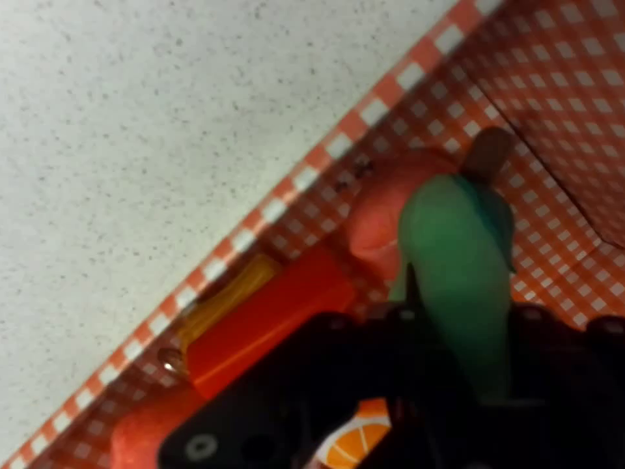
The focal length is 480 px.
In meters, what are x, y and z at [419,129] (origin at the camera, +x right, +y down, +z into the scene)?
(0.046, -0.045, 0.201)

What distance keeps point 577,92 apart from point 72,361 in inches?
10.05

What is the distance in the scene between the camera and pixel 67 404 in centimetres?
13.9

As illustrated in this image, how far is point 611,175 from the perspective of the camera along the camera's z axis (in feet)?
0.53

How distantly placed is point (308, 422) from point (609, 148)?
12.6cm

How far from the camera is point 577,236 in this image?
0.750 ft

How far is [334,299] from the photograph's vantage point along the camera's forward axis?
0.18m

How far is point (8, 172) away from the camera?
0.687ft

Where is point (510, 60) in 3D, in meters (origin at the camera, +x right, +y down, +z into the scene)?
(0.065, -0.057, 0.153)

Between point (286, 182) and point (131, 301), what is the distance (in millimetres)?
154

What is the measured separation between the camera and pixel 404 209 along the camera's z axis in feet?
0.53

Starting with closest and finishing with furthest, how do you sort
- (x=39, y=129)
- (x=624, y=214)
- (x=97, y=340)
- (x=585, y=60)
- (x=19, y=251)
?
(x=585, y=60), (x=624, y=214), (x=39, y=129), (x=19, y=251), (x=97, y=340)

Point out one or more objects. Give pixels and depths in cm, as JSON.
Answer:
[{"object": "green toy", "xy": [449, 234], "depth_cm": 13.9}]

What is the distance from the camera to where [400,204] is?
17.6 cm

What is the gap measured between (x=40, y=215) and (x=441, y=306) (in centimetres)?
17.8

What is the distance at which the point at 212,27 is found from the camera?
0.19 metres

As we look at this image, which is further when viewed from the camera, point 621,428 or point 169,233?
point 169,233

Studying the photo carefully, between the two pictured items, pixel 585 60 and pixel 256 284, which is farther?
pixel 256 284
